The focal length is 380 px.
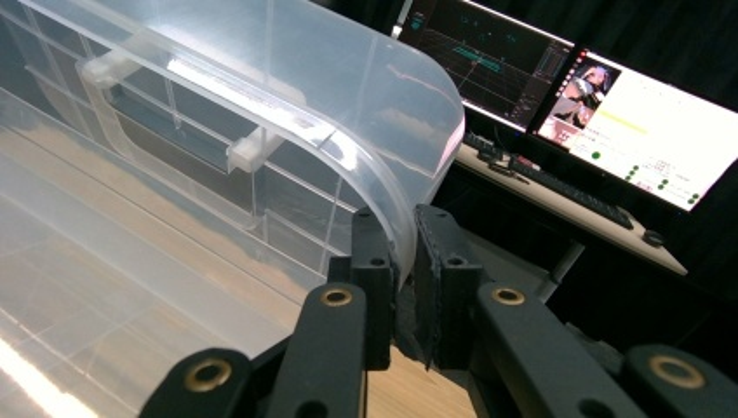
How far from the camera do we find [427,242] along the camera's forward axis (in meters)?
0.09

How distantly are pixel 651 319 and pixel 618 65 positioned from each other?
1373mm

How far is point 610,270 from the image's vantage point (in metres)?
1.92

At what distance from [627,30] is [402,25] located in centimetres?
92.6

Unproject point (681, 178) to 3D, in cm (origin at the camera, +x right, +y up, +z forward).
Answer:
(110.0, 11.2, 131.3)

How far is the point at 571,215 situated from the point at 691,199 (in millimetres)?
648

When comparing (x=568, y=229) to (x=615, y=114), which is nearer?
(x=568, y=229)

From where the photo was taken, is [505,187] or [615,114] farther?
[615,114]

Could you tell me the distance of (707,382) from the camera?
0.05m

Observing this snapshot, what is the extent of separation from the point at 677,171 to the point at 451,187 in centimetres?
89.4

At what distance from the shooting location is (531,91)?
4.680ft

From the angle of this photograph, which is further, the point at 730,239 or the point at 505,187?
the point at 730,239

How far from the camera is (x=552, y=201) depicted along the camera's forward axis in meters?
1.11

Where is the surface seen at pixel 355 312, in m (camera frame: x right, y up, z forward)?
(-0.002, -0.018, 0.067)

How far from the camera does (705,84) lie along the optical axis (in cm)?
150.4

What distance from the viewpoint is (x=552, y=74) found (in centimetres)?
138.8

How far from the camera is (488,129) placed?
158.5 centimetres
